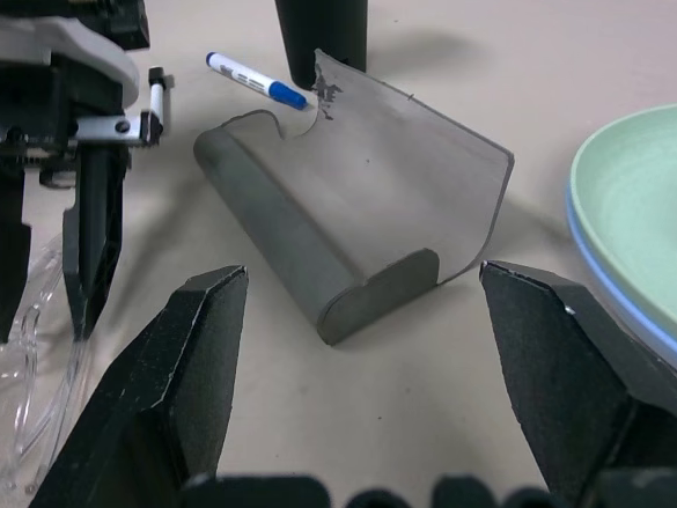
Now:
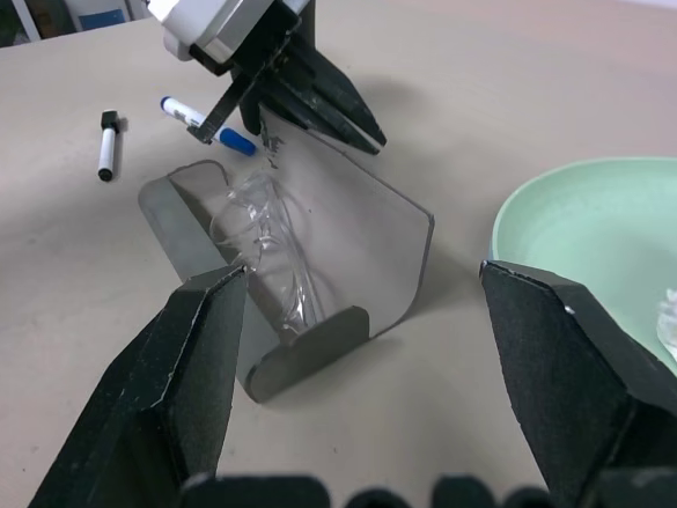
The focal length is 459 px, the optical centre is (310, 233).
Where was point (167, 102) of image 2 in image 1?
[212, 57]
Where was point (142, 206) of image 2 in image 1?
[198, 156]
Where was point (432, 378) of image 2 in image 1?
hidden
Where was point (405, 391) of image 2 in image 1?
[478, 336]
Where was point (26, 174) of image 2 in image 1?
hidden
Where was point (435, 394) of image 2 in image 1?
hidden
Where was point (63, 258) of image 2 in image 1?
hidden
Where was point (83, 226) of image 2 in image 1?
[139, 177]
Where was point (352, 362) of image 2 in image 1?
[421, 307]
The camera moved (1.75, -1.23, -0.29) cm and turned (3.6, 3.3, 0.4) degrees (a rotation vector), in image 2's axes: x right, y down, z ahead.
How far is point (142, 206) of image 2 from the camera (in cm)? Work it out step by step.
Same point in image 1: (198, 156)
Lens distortion: small
With the camera's turn undone = (198, 156) rotated by (-3.6, -3.3, -0.4) degrees = (170, 185)
Shift in x = 170 − 142 = 28 px
Pixels from centre = 170 − 310 = -140 px
Depth = (focal length × move right − pixels from centre × move ahead) / shift = (459 × 1.75 − (-140) × (-0.29)) / 28 = (803.25 − 40.6) / 28 = 762.65 / 28 = 27.2 cm
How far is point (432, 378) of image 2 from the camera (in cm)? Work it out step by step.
Same point in image 1: hidden, so can't triangulate
Depth by eye ≈ 18.5 cm
